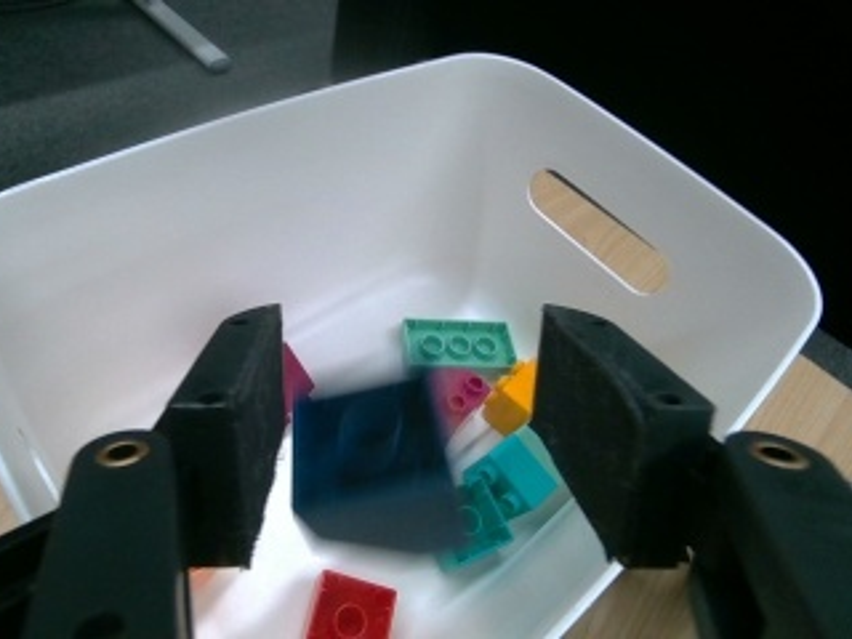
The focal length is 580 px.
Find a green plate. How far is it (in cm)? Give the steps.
Position in the image: (461, 344)
Opposite edges: (402, 342), (511, 347)
Size in the image = √((511 - 402)² + (347 - 342)²) = 109 px
Physical size ≈ 6.4 cm
Depth = focal length × physical size / size in the image = 580 × 6.4 / 109 = 34.1 cm
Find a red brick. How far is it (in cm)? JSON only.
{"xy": [352, 605], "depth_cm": 22.7}
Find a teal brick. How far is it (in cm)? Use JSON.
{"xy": [509, 483], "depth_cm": 26.3}
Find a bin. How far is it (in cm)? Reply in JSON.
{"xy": [230, 201], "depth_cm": 23.2}
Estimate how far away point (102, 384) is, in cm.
24.6
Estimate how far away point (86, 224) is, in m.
0.192
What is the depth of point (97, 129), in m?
1.399
